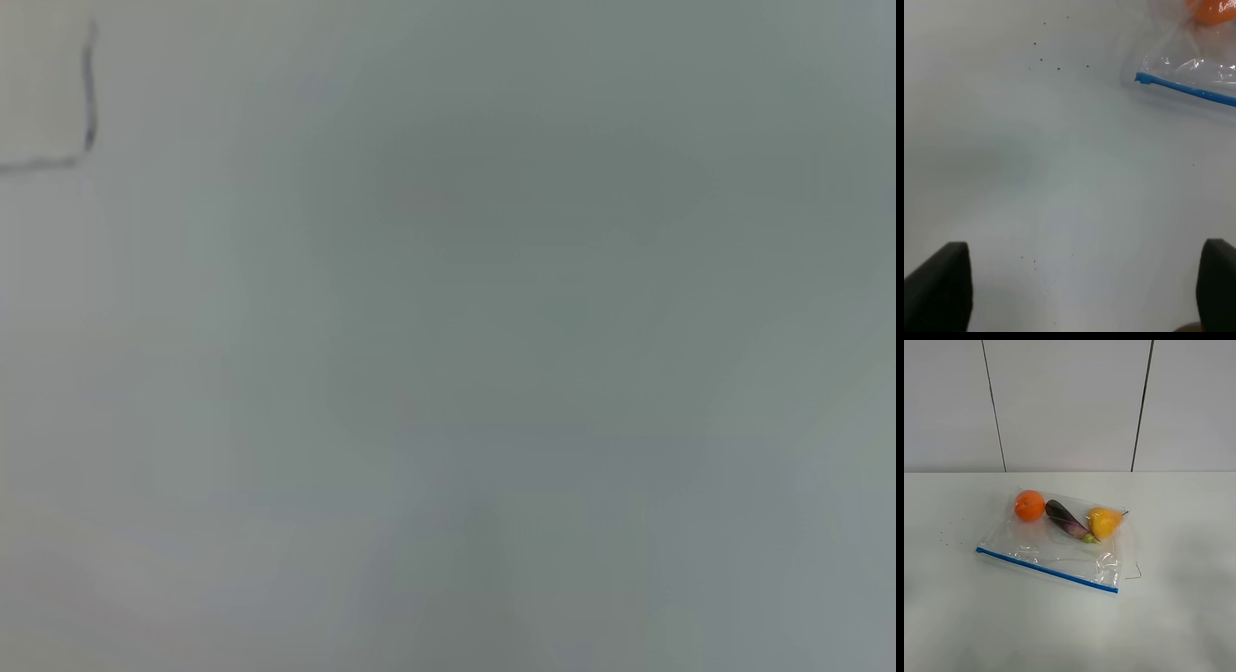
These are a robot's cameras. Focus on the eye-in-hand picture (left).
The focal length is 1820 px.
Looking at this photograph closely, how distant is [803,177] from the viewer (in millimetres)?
404

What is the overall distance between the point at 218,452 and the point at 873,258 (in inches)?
5.80

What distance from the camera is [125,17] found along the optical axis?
454mm

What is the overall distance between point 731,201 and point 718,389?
4.6cm

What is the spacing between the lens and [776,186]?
40.4 cm

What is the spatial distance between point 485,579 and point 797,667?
6.5 centimetres

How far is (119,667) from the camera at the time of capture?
1.241ft

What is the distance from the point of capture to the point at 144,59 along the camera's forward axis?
447 millimetres

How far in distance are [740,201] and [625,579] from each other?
0.092 meters

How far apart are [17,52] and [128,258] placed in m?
0.069

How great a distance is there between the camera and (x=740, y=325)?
39.0 cm

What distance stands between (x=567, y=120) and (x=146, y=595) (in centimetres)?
14.1

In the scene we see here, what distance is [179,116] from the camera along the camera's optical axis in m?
0.439

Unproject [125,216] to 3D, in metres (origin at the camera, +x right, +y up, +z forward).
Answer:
(-0.074, 0.028, 0.428)

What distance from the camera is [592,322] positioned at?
396 mm

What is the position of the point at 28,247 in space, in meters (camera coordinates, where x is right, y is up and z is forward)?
(-0.096, 0.021, 0.429)

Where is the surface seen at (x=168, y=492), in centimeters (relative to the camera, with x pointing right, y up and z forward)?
(-5.9, -3.3, 39.4)

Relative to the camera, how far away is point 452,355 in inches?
15.66
